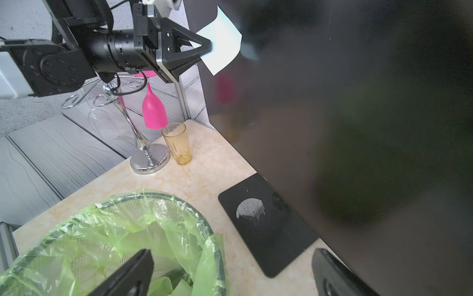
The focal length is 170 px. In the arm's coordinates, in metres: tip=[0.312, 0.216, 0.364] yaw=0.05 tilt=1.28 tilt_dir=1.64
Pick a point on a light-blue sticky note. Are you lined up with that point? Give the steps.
Light-blue sticky note: at (220, 32)
Going straight down, the gripper lands: below the picture
Gap right in the picture ≈ -0.021 m
Gap up in the picture ≈ 0.267 m
Picture right, in the arm's axes = (cos(yaw), sin(yaw)) = (cos(0.05), sin(0.05)) = (0.999, 0.050)
Picture up, in the arm's axes = (-sin(yaw), cos(yaw)) = (-0.050, 0.999)
Move = gap right · picture right + gap up · picture up = -0.021 · (0.999, 0.050) + 0.267 · (-0.050, 0.999) = (-0.034, 0.266) m
Goal = tip + move = (0.312, 0.216) + (-0.034, 0.266) = (0.278, 0.482) m
Length of the move = √((-0.034)² + 0.266²) = 0.268 m
Lined up (within 0.02 m)? 0.268 ≥ 0.02, so no
